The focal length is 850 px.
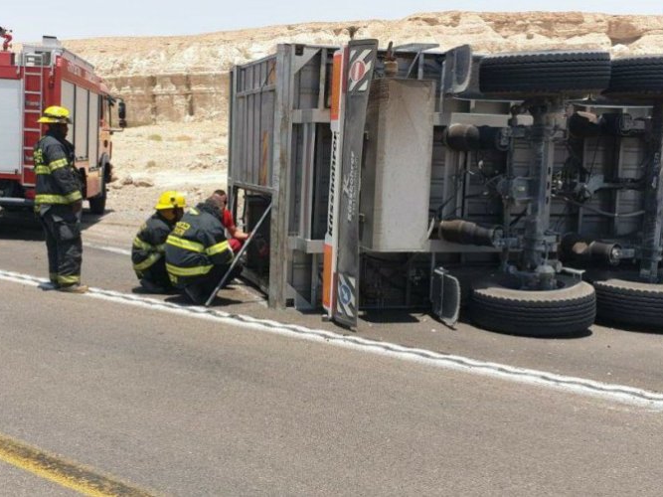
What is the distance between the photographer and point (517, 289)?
8412 millimetres

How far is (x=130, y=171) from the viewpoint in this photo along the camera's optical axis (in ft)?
107

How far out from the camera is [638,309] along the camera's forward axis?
8182 millimetres

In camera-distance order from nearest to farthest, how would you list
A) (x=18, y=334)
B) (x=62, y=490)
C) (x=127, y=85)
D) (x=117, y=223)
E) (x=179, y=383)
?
(x=62, y=490)
(x=179, y=383)
(x=18, y=334)
(x=117, y=223)
(x=127, y=85)

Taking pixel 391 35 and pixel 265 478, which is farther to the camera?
pixel 391 35

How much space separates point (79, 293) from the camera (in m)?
9.42

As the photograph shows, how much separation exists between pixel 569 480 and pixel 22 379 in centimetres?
376

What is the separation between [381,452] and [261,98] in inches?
214

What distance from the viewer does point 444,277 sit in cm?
837

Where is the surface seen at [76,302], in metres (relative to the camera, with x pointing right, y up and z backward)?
(-2.66, -0.56, -8.89)

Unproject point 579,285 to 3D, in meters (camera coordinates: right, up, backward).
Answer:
(2.45, -0.37, -8.38)

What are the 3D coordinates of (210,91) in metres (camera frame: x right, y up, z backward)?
(-9.41, 12.15, -66.10)

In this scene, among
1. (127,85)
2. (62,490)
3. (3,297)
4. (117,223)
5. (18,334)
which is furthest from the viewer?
(127,85)

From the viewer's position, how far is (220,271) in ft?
29.4

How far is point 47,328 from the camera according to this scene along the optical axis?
25.0 feet

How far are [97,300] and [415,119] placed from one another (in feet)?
12.8

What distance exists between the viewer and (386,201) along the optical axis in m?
7.89

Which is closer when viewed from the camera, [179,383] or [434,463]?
[434,463]

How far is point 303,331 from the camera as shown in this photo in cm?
778

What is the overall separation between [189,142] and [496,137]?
3794cm

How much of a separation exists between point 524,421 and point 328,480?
1.61 m

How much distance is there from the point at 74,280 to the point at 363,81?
4.13 meters

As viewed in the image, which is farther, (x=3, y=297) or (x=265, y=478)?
(x=3, y=297)
